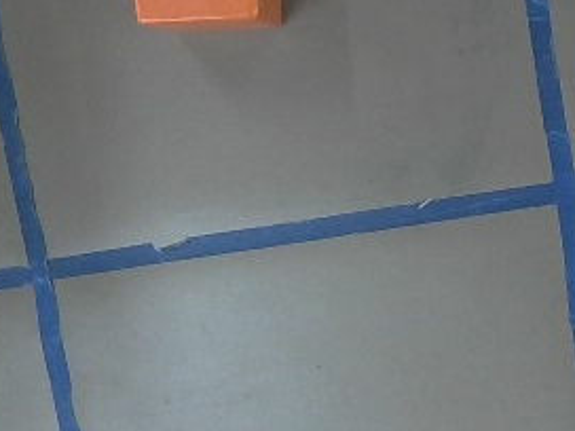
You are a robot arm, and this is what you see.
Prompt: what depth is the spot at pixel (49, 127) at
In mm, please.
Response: 471 millimeters

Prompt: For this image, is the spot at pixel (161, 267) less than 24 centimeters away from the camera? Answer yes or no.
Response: No

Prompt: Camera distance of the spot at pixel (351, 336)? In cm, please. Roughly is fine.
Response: 46 centimeters

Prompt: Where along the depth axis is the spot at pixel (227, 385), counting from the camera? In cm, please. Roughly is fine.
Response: 47 centimeters

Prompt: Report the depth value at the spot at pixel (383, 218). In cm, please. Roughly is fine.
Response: 45 centimeters

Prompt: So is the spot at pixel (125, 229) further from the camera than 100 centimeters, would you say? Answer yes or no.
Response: No

